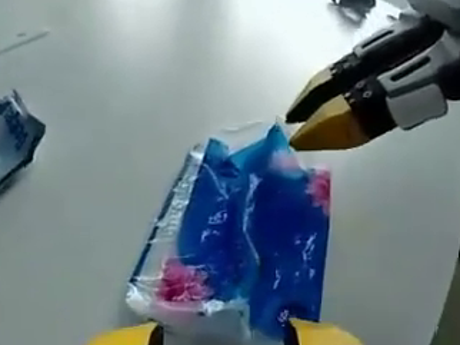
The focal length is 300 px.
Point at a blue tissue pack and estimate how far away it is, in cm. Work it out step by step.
Pixel: (267, 256)
Endpoints: (166, 200), (323, 269)
Size in the image = √((323 - 166)² + (269 - 200)²) = 171 px
True size ≈ 10.8 cm
Distance = focal length · true size / size in the image = 300 · 10.8 / 171 = 18.9 cm
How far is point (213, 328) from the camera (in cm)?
14.1
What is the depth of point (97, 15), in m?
0.406
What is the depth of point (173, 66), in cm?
31.0
